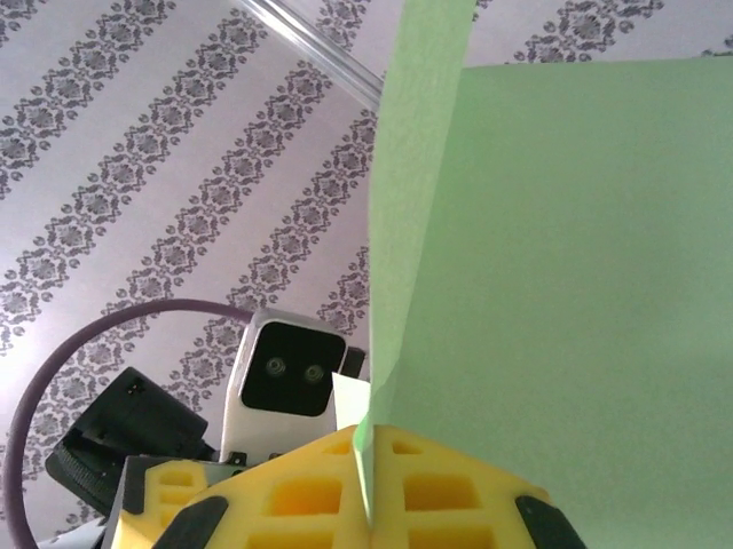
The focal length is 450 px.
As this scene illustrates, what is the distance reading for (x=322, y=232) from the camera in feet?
2.49

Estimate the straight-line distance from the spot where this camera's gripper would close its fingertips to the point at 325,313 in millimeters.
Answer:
662

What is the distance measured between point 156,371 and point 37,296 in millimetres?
202

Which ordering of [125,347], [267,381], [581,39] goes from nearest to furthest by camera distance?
[267,381]
[581,39]
[125,347]

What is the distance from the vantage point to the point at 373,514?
0.198 ft

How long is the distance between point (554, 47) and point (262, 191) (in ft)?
1.52

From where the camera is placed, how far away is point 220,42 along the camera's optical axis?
2.415 feet

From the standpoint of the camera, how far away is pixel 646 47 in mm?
472

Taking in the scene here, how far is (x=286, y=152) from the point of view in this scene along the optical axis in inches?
29.62

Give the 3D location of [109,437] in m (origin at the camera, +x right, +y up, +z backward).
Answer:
(-0.131, -0.081, -0.227)

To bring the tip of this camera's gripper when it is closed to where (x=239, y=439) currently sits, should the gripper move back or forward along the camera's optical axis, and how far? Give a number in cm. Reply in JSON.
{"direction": "forward", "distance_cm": 11.0}

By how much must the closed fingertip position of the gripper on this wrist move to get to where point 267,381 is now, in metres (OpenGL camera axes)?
(-0.045, -0.011, -0.109)

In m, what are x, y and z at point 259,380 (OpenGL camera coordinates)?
(-0.048, -0.045, -0.201)

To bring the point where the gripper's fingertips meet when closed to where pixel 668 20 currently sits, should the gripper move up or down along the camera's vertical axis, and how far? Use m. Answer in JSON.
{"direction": "up", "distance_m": 0.291}

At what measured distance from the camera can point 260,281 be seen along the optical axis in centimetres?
72.7

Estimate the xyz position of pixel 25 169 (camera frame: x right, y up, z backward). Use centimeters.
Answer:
(-50.3, 16.2, -65.7)

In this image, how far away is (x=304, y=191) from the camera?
0.76m

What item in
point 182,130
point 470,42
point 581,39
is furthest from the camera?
point 182,130

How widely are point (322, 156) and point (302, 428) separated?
62.4cm

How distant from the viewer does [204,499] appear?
2.50 inches

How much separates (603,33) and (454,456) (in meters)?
0.56

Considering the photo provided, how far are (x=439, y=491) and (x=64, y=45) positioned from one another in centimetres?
86.4

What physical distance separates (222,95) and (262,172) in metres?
0.14

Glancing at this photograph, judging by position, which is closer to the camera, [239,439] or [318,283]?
[239,439]

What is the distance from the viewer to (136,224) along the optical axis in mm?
688

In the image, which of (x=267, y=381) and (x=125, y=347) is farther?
(x=125, y=347)

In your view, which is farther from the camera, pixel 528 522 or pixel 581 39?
pixel 581 39
